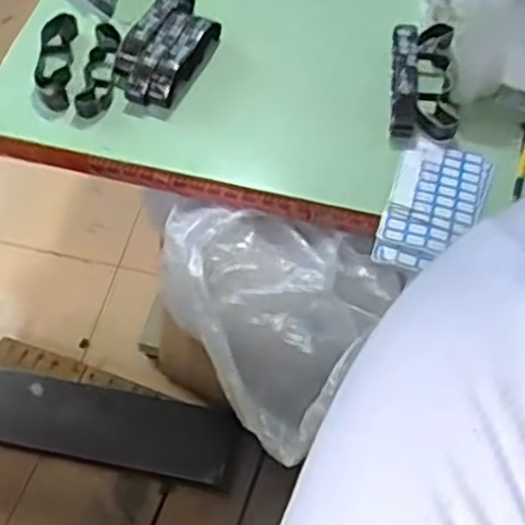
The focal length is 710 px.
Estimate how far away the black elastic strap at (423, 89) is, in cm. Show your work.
Edge pixels: (436, 23), (432, 139)
Physical size ≈ 17.9 cm
Apparent size = √((436 - 432)² + (139 - 23)²) = 116 px
Distance from the camera = focal length × physical size / apparent size = 710 × 17.9 / 116 = 109.6 cm
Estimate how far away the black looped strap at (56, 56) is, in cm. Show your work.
Edge pixels: (63, 12), (51, 111)
Physical size ≈ 15.7 cm
Apparent size = √((63 - 51)² + (111 - 12)²) = 100 px
Distance from the camera = focal length × physical size / apparent size = 710 × 15.7 / 100 = 111.5 cm
